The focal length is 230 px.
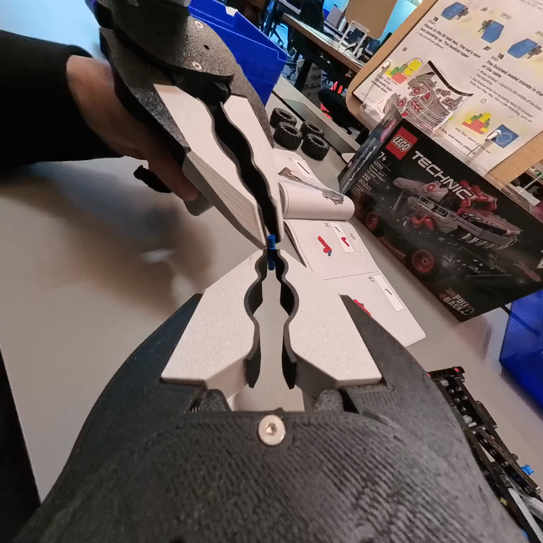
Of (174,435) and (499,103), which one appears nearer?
(174,435)

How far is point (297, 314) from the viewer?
0.09m

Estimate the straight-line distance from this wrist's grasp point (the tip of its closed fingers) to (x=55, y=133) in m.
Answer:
0.18

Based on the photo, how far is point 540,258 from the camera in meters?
0.25

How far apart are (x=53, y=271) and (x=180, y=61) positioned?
161mm

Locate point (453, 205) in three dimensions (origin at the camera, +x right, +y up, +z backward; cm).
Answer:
(23.3, 8.5, -29.3)

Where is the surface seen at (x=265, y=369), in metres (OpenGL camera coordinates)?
(-0.005, -0.078, -0.180)

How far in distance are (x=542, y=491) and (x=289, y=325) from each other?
13.54 inches

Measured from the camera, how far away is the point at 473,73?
37.0cm

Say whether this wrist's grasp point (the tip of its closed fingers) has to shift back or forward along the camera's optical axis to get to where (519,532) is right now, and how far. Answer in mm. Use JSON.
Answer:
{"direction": "back", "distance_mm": 112}

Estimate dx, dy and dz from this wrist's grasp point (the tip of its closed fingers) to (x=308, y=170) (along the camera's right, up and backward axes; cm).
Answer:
(6.8, 17.3, -27.0)

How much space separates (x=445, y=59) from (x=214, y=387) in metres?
0.60

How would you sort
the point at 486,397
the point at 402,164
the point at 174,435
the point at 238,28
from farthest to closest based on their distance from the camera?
the point at 238,28 > the point at 402,164 > the point at 486,397 > the point at 174,435

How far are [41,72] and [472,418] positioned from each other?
0.44 metres

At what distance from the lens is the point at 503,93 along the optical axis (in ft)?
1.16

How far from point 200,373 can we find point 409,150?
0.37 m

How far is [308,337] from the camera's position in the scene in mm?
76

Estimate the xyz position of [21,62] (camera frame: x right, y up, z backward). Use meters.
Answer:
(-0.160, 0.134, -0.145)

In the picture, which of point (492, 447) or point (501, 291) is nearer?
point (492, 447)

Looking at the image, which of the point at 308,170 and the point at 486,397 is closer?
the point at 486,397

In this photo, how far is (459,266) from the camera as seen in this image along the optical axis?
309mm

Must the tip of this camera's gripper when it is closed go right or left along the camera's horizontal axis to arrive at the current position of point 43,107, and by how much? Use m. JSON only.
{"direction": "left", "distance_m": 0.156}

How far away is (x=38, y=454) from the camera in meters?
0.11

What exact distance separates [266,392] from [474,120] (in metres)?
0.51

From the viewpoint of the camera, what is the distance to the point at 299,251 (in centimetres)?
27.6

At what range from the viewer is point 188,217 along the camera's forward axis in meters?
0.24

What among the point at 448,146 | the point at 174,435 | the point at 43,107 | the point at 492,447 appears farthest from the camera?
the point at 448,146
